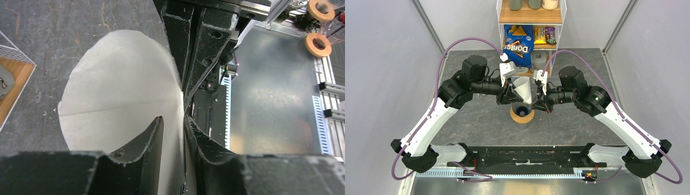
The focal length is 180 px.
Prompt: Is the gripper going to be short of the filter at column 118, row 93 even after moving 0.055 metres in the direction it points? (Y/N)
Response: N

Prompt: The gripper needs to line up with the filter at column 118, row 93; what side-to-side move does that take in m? A rough figure will do.
Response: left by 0.06

